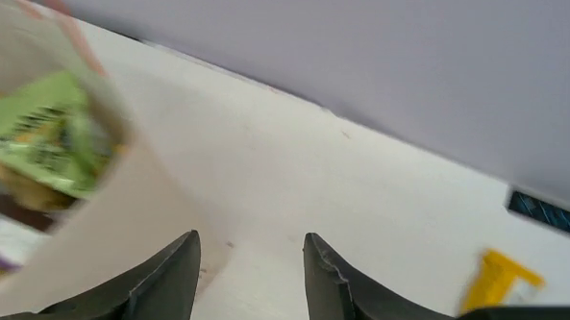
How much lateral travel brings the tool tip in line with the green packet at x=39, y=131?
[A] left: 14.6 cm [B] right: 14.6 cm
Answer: A
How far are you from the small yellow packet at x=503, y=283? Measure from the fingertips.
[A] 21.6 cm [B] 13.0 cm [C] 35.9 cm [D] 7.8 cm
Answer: C
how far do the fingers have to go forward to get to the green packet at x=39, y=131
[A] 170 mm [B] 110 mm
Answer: B
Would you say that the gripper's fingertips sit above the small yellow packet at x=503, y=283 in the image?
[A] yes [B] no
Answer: A
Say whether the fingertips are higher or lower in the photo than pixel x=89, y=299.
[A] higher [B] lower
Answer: A
